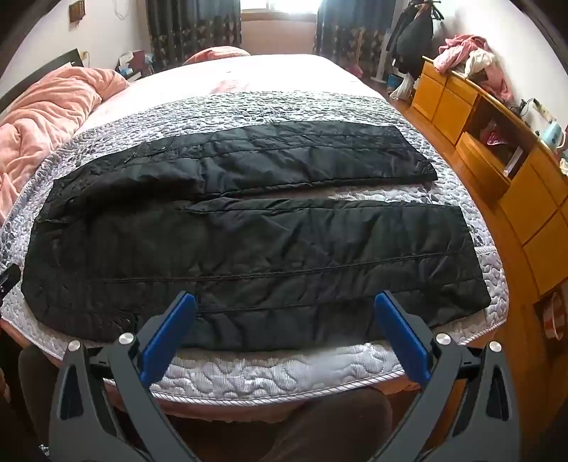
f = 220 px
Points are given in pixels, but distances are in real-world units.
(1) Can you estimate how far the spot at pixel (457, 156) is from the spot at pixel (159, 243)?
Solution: 2.060 metres
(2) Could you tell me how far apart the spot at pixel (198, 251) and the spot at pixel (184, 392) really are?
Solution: 0.186 metres
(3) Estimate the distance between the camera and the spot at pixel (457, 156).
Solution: 1.342 metres
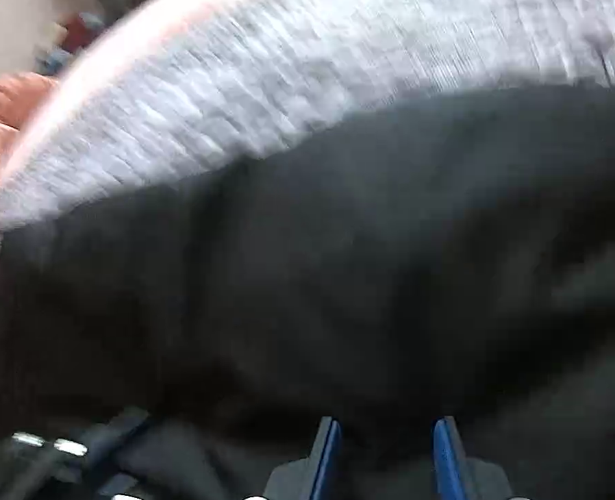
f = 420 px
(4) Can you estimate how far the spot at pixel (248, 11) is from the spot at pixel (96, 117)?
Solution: 0.264 metres
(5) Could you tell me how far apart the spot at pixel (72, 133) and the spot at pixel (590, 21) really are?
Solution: 0.683 metres
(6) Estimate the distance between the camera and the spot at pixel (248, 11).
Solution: 0.498 metres
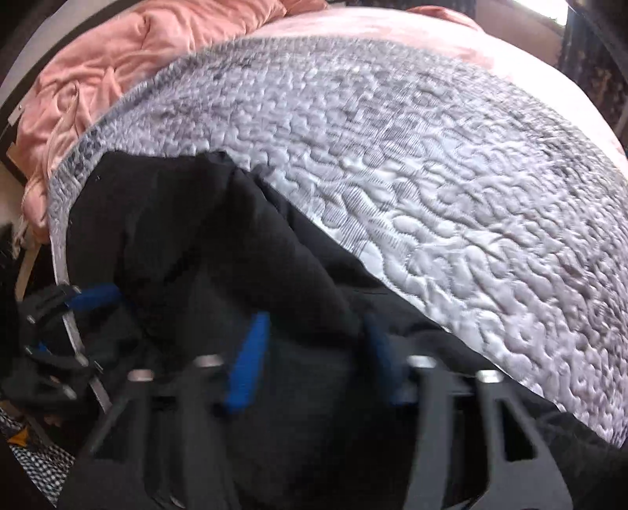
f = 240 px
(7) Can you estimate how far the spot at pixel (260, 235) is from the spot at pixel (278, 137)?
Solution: 0.150 metres
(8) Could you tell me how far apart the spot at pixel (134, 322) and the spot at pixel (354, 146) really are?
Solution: 0.226 metres
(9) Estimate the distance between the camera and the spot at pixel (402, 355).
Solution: 0.079 metres
